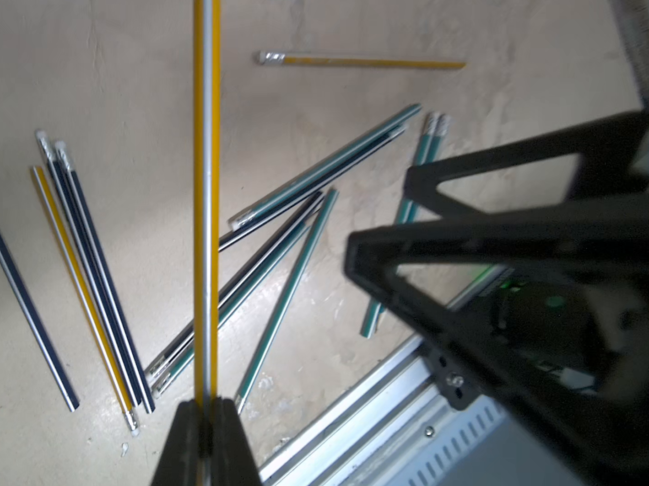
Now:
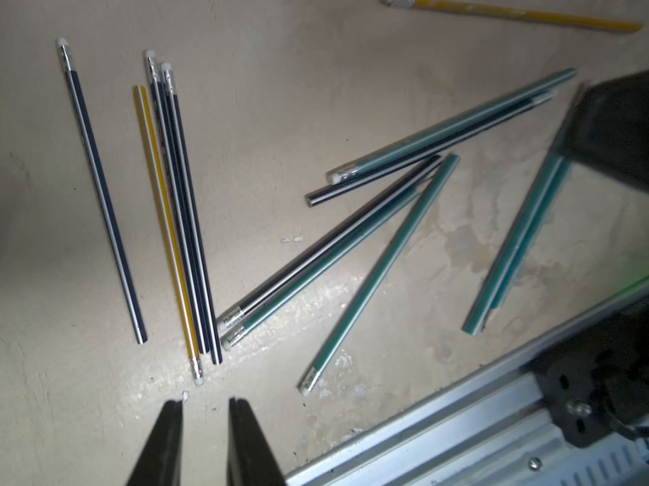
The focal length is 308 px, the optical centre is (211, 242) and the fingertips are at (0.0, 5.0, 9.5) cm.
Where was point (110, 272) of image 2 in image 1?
[31, 348]
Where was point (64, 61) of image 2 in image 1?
out of view
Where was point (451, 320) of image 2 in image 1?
[350, 328]
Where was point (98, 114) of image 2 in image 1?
out of view
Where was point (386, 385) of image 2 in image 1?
[305, 394]
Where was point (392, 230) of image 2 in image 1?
[292, 261]
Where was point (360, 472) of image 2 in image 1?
[293, 473]
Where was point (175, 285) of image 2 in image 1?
[99, 348]
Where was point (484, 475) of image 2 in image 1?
[393, 450]
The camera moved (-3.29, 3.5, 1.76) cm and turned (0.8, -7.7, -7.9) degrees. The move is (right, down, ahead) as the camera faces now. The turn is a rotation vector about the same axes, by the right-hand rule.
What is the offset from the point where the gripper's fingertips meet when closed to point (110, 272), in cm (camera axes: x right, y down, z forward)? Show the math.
Match in image 1: (31, 348)
Lens distortion: small, but non-square pixels can throw off triangulation
Depth by eye ≈ 19.7 cm
Right of the camera = (x − centre x) × depth / focal length = (110 − 211) × 19.7 / 308 = -6.5 cm
Down from the camera = (y − centre y) × depth / focal length = (272 − 242) × 19.7 / 308 = 1.9 cm
From the fingertips = (right, down, depth) − fingertips = (-6.5, 1.9, 19.7) − (0.0, 5.0, 9.5) = (-6.5, -3.1, 10.2) cm
Between the fingers? no
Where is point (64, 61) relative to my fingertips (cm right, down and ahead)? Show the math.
Match in image 1: out of view, so can't triangulate
Depth by eye ≈ 18.4 cm
Right of the camera ≈ -8.7 cm
Down from the camera ≈ -10.1 cm
From the fingertips = (right, down, depth) − fingertips = (-8.7, -10.1, 18.4) − (0.0, 5.0, 9.5) = (-8.7, -15.1, 8.9) cm
Between the fingers? no
